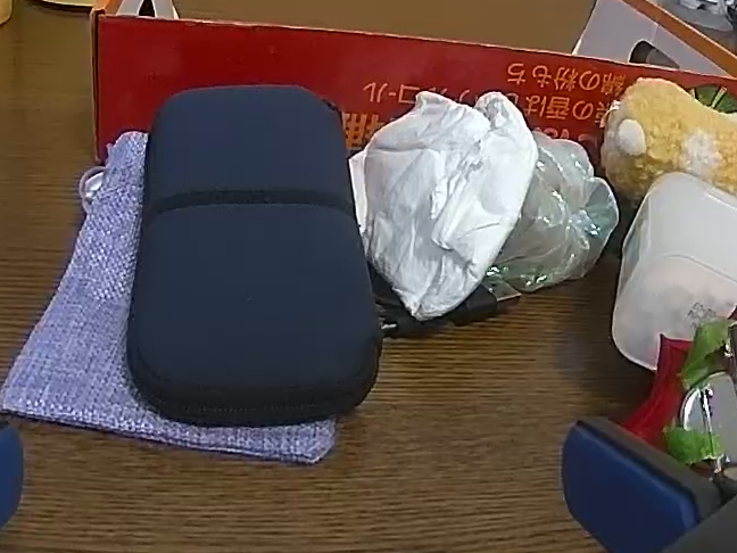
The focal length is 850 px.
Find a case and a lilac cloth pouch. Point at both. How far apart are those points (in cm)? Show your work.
Case: at (251, 306), depth: about 24.5 cm
Lilac cloth pouch: at (68, 378), depth: about 24.3 cm
Offset across the image: about 5.9 cm
Depth offset = 24.5 - 24.3 = 0.2 cm
Straight-line distance = sqrt(offset across the image^2 + depth offset^2) = sqrt(5.9^2 + 0.2^2) = 5.9 cm
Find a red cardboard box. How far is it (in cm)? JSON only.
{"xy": [308, 39], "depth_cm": 35.4}
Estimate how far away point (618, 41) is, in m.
0.540
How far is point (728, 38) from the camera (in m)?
0.813
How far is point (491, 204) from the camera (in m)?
0.281
